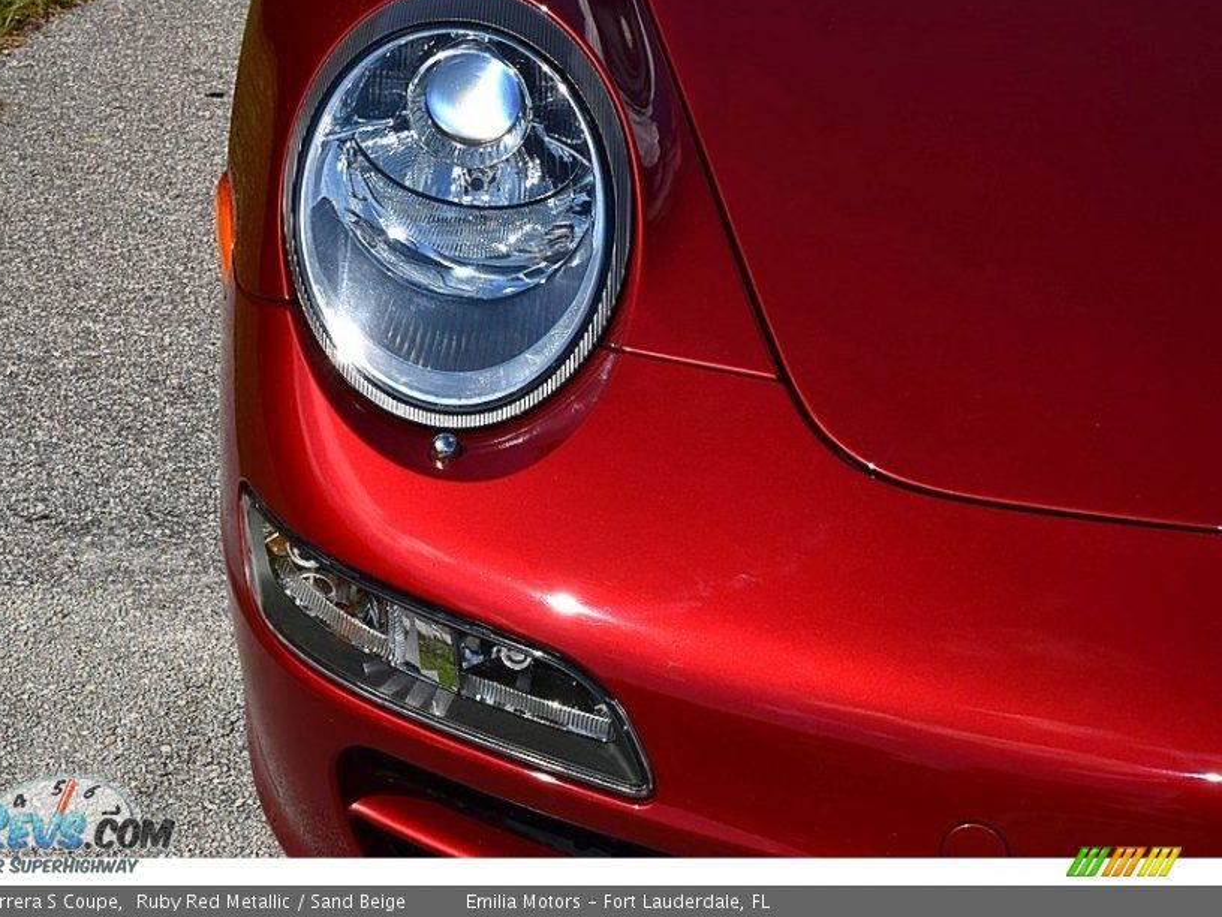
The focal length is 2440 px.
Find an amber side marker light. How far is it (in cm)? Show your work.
Location: (225, 225)
Opposite edges: (223, 174), (226, 282)
Size in the image = √((226 − 223)² + (282 − 174)²) = 108 px
Actual size ≈ 7.6 cm
Distance = focal length × actual size / size in the image = 2440 × 7.6 / 108 = 171.7 cm
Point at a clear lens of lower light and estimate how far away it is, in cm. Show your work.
Location: (439, 666)
Opposite edges: (250, 567), (646, 773)
Size in the image = √((646 − 250)² + (773 − 567)²) = 446 px
Actual size ≈ 26.0 cm
Distance = focal length × actual size / size in the image = 2440 × 26.0 / 446 = 142.2 cm
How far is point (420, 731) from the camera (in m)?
1.427
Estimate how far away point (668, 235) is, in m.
1.475
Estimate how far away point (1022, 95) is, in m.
1.523
